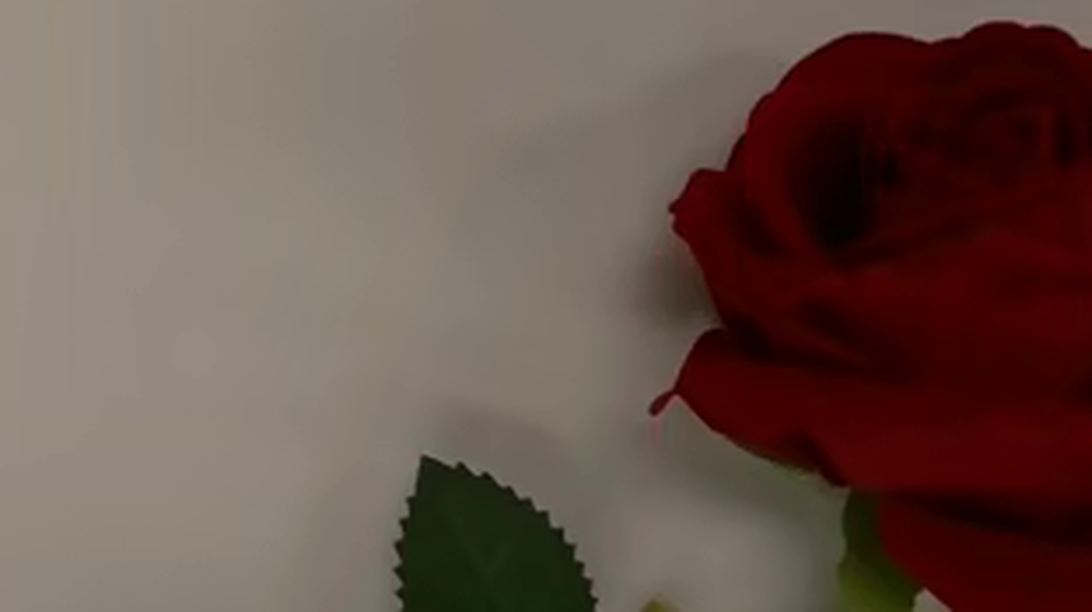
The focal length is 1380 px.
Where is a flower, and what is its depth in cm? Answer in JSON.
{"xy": [1030, 312], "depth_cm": 16.5}
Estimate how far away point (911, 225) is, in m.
0.175
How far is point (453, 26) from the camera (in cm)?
20.8
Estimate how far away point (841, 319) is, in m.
0.173
